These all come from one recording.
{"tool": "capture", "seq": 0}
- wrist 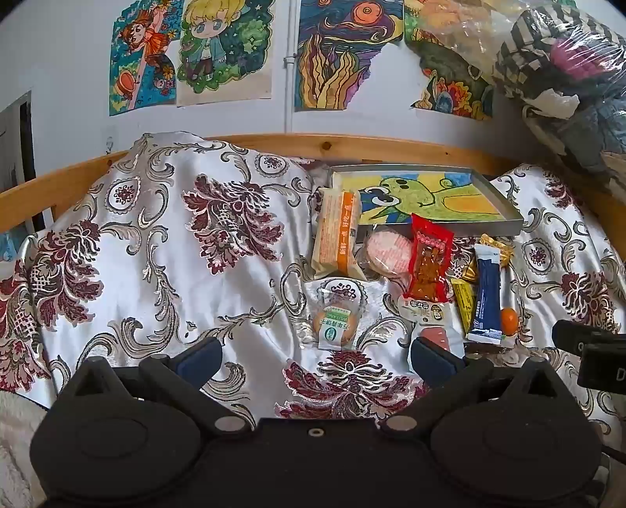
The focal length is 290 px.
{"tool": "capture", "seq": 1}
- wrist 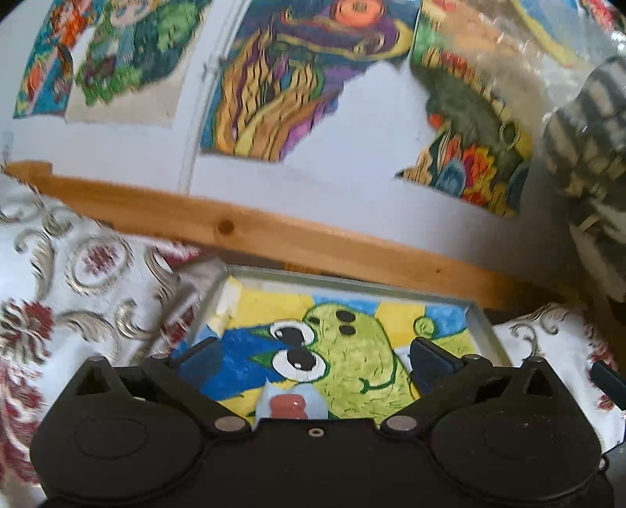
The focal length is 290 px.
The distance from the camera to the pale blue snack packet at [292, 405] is 23.7 cm.
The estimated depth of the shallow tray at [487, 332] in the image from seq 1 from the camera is 33.6 cm.
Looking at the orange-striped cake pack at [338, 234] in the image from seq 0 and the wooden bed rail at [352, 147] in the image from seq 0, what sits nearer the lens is the orange-striped cake pack.
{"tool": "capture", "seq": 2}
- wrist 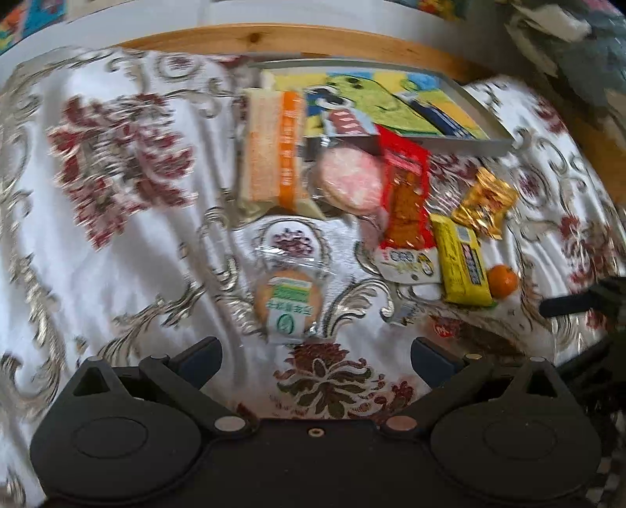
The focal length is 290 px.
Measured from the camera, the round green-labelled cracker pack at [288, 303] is 20.5 cm away.
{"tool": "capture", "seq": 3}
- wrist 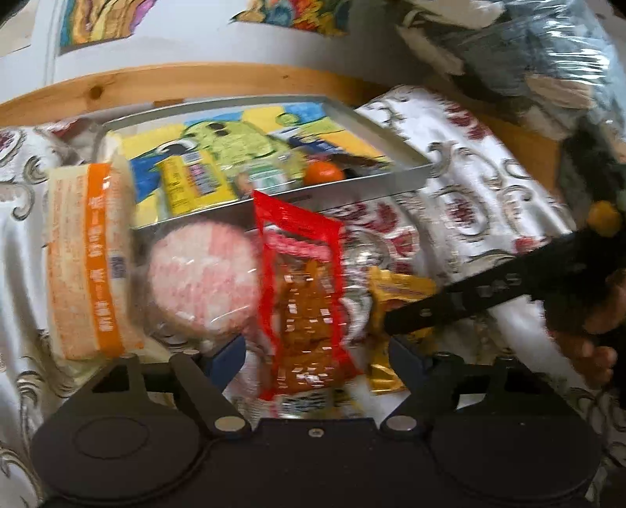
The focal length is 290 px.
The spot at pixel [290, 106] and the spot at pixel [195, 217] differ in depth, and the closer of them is the spot at pixel [195, 217].
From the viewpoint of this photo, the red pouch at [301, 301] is 17.4 cm away.
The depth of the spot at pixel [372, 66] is 52.1 cm.
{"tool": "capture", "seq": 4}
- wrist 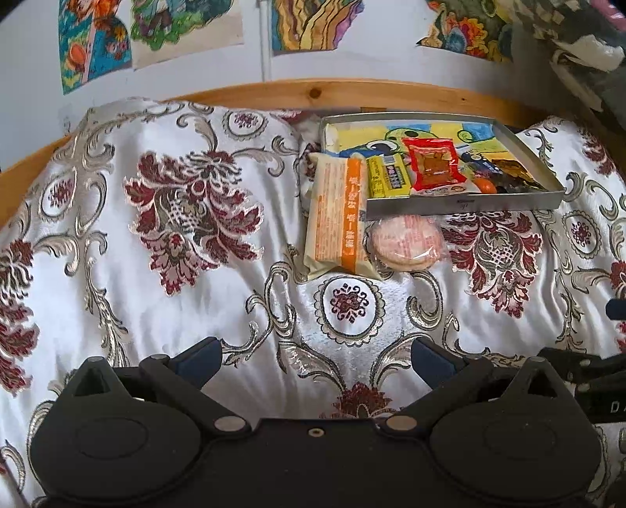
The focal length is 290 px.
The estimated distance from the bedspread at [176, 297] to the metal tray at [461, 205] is 33.3 cm.
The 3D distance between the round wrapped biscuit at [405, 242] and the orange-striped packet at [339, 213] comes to 7.3 cm.
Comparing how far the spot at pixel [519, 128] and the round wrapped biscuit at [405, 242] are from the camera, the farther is the spot at pixel [519, 128].
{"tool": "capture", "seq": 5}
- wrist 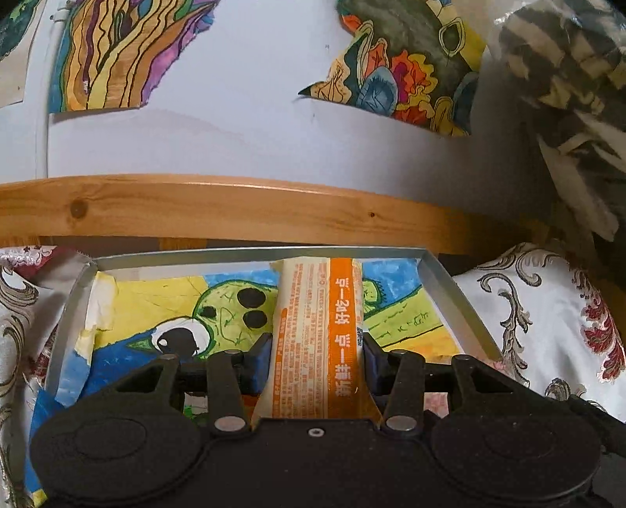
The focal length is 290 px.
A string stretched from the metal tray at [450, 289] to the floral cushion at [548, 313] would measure 11.2 cm.
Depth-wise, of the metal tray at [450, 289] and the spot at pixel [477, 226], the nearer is the metal tray at [450, 289].
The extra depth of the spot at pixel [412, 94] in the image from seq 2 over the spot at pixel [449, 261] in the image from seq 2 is 15.2 cm.
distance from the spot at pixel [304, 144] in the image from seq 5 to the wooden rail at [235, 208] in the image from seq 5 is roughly 11.6 cm
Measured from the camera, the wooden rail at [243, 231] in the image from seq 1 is 35.5 cm away.
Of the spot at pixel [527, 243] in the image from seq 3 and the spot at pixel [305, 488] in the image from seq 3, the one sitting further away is the spot at pixel [527, 243] in the image from seq 3.
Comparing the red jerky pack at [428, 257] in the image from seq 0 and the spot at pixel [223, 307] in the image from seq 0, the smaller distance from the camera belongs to the spot at pixel [223, 307] in the image from seq 0.
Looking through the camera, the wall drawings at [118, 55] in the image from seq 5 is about 18.7 cm away.
